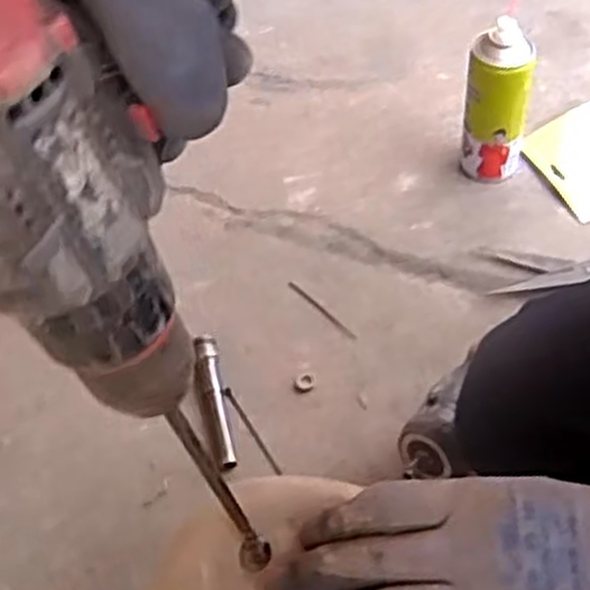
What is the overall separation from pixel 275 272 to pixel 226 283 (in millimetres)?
49

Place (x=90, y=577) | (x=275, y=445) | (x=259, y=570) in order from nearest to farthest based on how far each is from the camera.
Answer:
(x=259, y=570), (x=90, y=577), (x=275, y=445)

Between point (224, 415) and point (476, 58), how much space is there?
0.41 meters

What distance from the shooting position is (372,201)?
90.6 centimetres

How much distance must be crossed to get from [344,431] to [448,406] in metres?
0.11

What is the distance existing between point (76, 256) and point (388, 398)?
21.41 inches

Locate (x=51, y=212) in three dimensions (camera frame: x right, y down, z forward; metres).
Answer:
(-0.062, -0.022, 0.230)

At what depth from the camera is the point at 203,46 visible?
24.5cm

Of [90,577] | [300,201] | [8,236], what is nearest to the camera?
[8,236]

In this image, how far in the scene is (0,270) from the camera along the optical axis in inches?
9.31

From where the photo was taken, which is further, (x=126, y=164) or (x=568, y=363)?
(x=568, y=363)

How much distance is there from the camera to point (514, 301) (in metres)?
0.79

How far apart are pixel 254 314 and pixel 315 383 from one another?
0.10 meters

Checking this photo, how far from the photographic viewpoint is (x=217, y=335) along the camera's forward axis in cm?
80.7

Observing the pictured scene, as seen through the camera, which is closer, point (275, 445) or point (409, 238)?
point (275, 445)

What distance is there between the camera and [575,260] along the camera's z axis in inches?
32.27

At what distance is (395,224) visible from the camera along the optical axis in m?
0.88

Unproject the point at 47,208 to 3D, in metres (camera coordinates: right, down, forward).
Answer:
(-0.063, -0.023, 0.229)

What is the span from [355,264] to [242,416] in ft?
0.64

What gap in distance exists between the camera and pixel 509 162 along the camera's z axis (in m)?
0.90

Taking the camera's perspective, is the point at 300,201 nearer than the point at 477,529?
No

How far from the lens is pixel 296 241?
880mm

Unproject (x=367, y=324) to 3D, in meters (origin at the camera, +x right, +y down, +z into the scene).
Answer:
(0.069, 0.028, 0.805)
